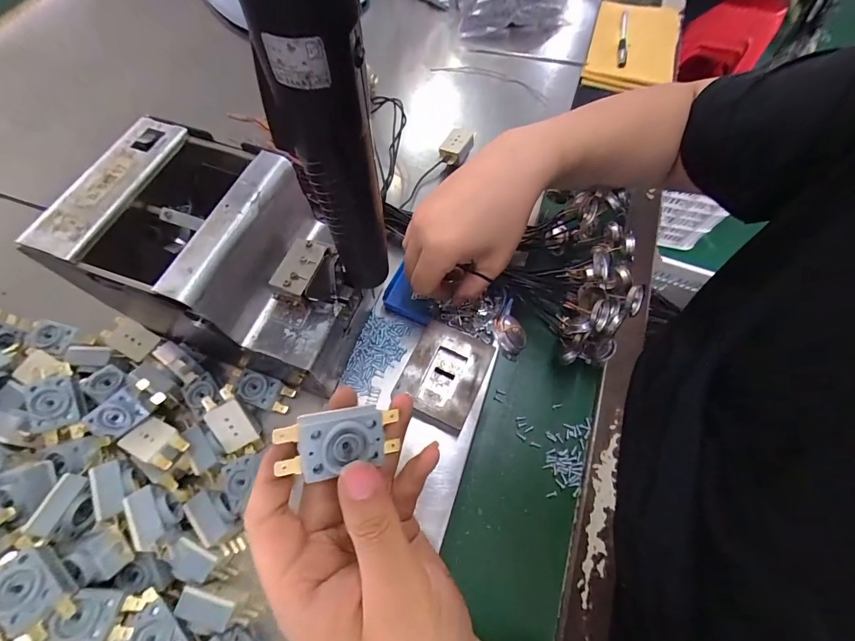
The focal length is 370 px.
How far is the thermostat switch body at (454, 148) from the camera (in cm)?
42.4
